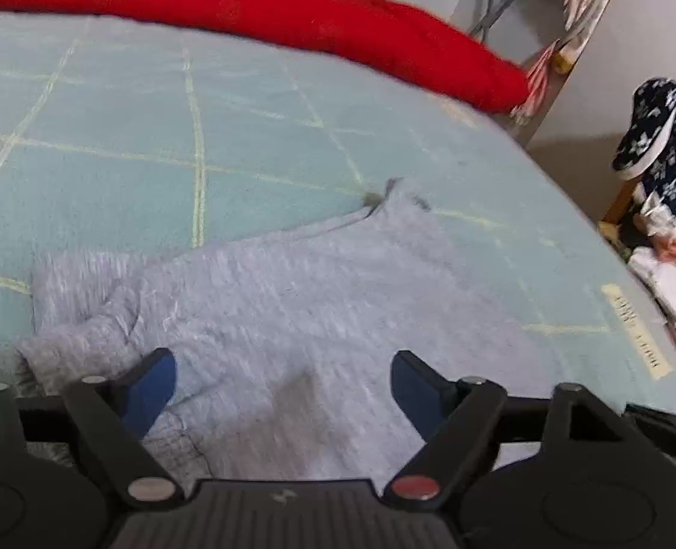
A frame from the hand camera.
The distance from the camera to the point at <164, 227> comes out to 0.267 m.
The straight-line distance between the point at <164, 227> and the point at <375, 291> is 0.140 m.
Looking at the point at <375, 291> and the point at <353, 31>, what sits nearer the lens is the point at <375, 291>.
